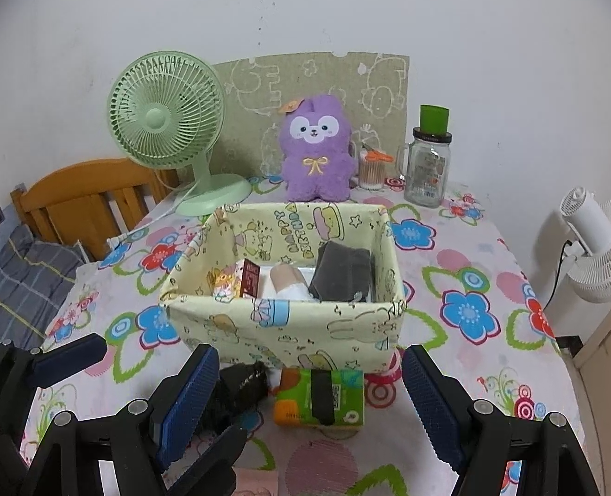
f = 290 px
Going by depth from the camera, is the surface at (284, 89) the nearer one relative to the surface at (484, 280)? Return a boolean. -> False
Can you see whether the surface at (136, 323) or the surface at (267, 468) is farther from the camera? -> The surface at (136, 323).
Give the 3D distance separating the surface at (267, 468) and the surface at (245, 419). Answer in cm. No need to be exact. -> 5 cm.
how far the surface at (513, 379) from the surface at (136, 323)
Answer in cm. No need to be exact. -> 45 cm.
